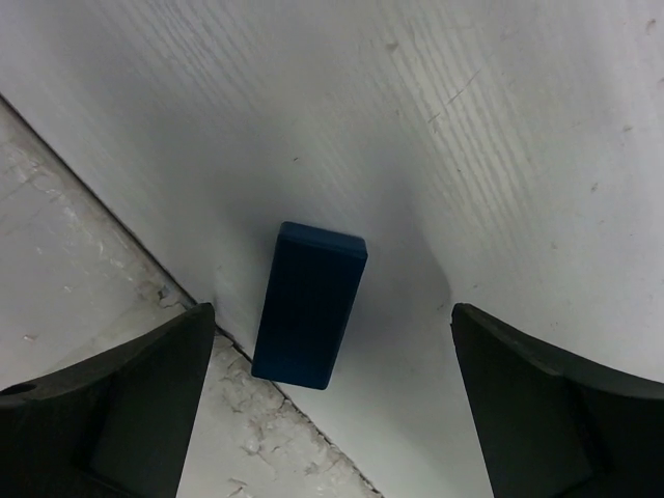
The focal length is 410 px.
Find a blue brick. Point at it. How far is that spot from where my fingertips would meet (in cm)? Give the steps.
Where the fingertips would meet: at (336, 304), depth ≈ 14.9 cm
Blue brick: at (309, 303), depth ≈ 13.6 cm
Ahead = object depth − fingertip depth = 13.6 − 14.9 = -1.3 cm
Right of the fingertips ≈ -0.9 cm
Down from the fingertips ≈ -0.2 cm
Straight-line distance = √(ahead² + right² + down²) = √((-1.3)² + (-0.9)² + (-0.2)²) = 1.6 cm
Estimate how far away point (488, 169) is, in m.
0.132
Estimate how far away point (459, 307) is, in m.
0.144
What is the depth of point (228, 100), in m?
0.119
